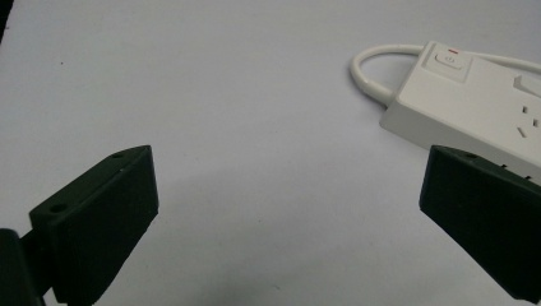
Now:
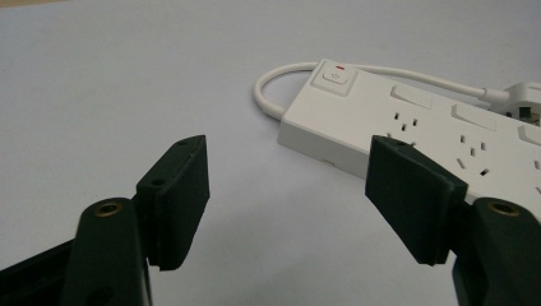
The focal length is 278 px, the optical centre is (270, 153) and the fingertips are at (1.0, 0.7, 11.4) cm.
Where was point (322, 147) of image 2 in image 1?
[437, 134]
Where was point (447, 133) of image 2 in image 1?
out of view
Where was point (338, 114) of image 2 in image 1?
[458, 100]
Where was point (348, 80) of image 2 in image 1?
[464, 66]
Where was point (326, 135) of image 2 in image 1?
[447, 122]
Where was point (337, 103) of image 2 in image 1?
[455, 89]
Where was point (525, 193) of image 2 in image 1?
out of view
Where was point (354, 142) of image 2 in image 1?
[480, 132]
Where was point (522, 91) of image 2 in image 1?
out of view
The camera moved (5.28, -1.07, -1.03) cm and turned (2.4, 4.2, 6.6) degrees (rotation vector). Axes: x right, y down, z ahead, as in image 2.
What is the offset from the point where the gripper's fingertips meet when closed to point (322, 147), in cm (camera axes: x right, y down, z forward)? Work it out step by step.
Match in image 1: (437, 134)
Lens distortion: small
Without the rotation = (437, 134) rotated by (-2.4, -4.2, -6.6) degrees = (407, 129)
Parallax in x = 407 − 322 = 85 px
Pixels from centre = 407 − 270 = 137 px
Depth = (focal length × move right − pixels from centre × move ahead) ÷ parallax = (278 × 5.28 − 137 × (-1.03)) ÷ 85 = (1467.84 − (-141.11)) ÷ 85 = 1608.95 ÷ 85 = 18.9 cm
Right of the camera = (x − centre x) × depth ÷ focal length = (322 − 270) × 18.9 ÷ 278 = 3.5 cm
Down from the camera = (y − centre y) × depth ÷ focal length = (147 − 153) × 18.9 ÷ 278 = -0.4 cm
Offset = (right, down, depth) − fingertips = (3.5, -0.4, 18.9) − (1.0, 0.7, 11.4) = (2.5, -1.1, 7.5) cm
Between the fingers? no
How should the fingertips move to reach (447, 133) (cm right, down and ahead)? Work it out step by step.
Match in image 1: out of view, so can't triangulate
Depth by eye ≈ 18.5 cm
Right of the camera = (x − centre x) × depth ÷ focal length = (447 − 270) × 18.5 ÷ 278 = 11.8 cm
Down from the camera = (y − centre y) × depth ÷ focal length = (133 − 153) × 18.5 ÷ 278 = -1.3 cm
Offset = (right, down, depth) − fingertips = (11.8, -1.3, 18.5) − (1.0, 0.7, 11.4) = (10.8, -2.0, 7.1) cm
Between the fingers? no
